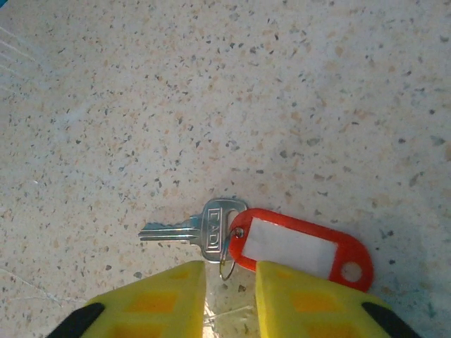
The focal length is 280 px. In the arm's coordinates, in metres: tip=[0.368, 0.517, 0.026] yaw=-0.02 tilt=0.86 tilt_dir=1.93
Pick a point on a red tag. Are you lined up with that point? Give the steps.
Red tag: at (296, 248)
Going straight down, the gripper lands at: (241, 273)
Gap right in the image ≈ 0.021 m
Gap up in the image ≈ 0.008 m
Image right, in the arm's axes = (cos(yaw), sin(yaw)) = (cos(-0.02), sin(-0.02)) = (1.000, -0.020)
Image up, in the arm's axes = (-sin(yaw), cos(yaw)) = (0.020, 1.000)
Move = gap right × image right + gap up × image up = 0.021 × (1.000, -0.020) + 0.008 × (0.020, 1.000) = (0.021, 0.008) m
Target = tip + move = (0.368, 0.517) + (0.021, 0.008) = (0.389, 0.525) m
Length of the move = √(0.021² + 0.008²) = 0.022 m
Lined up (within 0.02 m)? 0.022 ≥ 0.02, so no
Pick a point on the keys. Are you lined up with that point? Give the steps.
Keys: at (201, 227)
Going straight down, the gripper lands at: (241, 273)
Gap right in the image ≈ -0.017 m
Gap up in the image ≈ 0.018 m
Image right, in the arm's axes = (cos(yaw), sin(yaw)) = (cos(-0.02), sin(-0.02)) = (1.000, -0.020)
Image up, in the arm's axes = (-sin(yaw), cos(yaw)) = (0.020, 1.000)
Move = gap right × image right + gap up × image up = -0.017 × (1.000, -0.020) + 0.018 × (0.020, 1.000) = (-0.017, 0.018) m
Target = tip + move = (0.368, 0.517) + (-0.017, 0.018) = (0.351, 0.535) m
Length of the move = √((-0.017)² + 0.018²) = 0.025 m
Lined up (within 0.02 m)? 0.025 ≥ 0.02, so no
